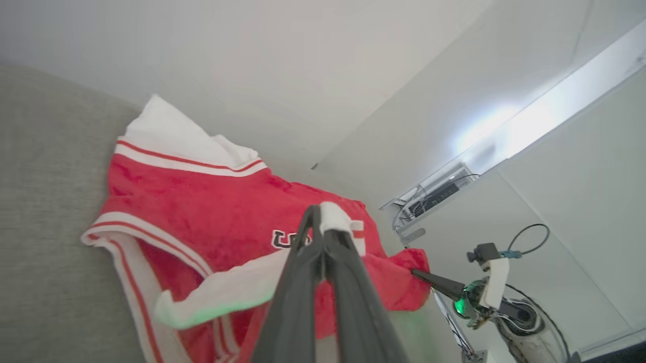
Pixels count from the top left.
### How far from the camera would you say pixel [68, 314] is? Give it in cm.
~12.8 cm.

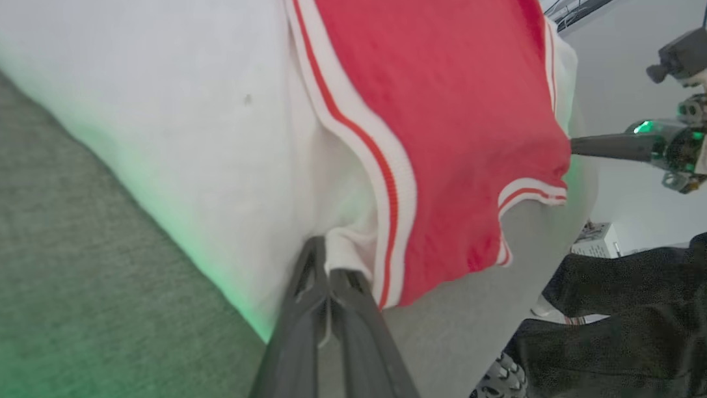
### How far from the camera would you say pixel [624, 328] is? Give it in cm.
~55.8 cm.

